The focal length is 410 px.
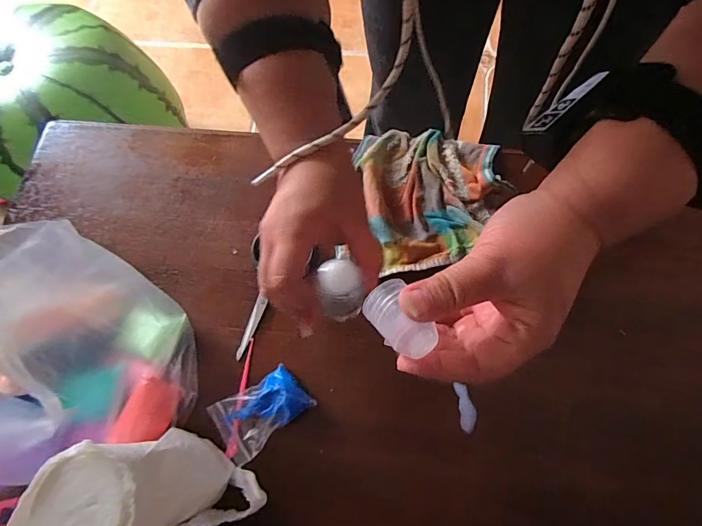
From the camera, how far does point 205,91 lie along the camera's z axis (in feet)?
3.83

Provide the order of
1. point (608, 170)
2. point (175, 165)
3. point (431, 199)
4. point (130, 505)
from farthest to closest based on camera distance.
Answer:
1. point (175, 165)
2. point (431, 199)
3. point (130, 505)
4. point (608, 170)

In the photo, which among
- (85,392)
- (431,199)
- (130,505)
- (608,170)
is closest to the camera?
(608,170)

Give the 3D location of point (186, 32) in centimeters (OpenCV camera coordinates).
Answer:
(-44.5, -63.6, 119.8)

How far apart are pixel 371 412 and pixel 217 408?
0.13 m

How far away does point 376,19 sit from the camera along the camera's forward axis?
50.0cm

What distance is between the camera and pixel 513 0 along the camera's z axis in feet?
1.62

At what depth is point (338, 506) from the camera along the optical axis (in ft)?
1.11

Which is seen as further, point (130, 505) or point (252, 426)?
point (252, 426)

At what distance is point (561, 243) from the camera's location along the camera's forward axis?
186mm

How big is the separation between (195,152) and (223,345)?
224 millimetres

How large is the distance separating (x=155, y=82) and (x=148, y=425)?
76.5 centimetres

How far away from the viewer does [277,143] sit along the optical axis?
0.29 metres

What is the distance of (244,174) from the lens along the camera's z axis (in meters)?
0.46

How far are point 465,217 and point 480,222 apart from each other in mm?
16

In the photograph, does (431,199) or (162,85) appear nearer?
(431,199)

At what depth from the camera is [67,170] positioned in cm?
50.6

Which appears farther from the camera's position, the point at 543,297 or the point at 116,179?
the point at 116,179

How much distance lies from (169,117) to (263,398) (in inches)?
29.54

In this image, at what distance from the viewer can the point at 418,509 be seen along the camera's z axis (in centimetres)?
33.3

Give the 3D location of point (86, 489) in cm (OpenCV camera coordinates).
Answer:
(-14.9, 13.0, 25.4)

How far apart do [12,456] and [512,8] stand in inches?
25.86

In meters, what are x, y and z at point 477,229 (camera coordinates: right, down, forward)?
(0.128, -0.033, 0.403)
